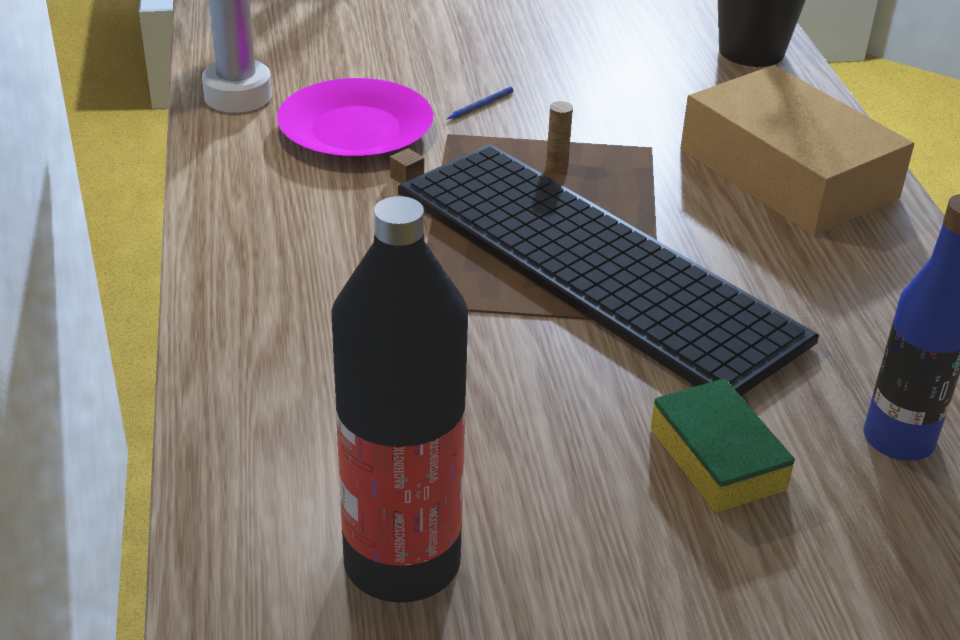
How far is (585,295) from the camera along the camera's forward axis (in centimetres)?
124.4

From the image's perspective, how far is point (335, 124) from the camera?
150.1 centimetres

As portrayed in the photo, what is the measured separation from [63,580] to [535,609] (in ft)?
2.945

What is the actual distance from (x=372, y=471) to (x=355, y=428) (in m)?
0.035

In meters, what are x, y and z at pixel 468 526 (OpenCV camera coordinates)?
(-0.009, 0.159, 1.036)

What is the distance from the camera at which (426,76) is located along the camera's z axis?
1604mm

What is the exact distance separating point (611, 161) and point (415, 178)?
220mm

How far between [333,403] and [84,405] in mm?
916

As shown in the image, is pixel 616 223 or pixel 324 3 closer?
pixel 616 223

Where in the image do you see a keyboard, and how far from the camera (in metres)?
[611,271], 1.271 metres

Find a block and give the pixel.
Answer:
(406,166)

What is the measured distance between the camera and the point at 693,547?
1.026m

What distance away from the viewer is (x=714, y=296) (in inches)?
48.99

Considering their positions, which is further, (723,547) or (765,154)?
(765,154)

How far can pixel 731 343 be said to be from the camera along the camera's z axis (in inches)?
46.88

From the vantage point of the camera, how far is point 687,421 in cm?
108.6

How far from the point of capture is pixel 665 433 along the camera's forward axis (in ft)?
3.615

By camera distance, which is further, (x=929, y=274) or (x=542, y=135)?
(x=542, y=135)

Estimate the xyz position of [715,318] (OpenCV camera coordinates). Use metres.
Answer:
(0.213, -0.001, 1.218)
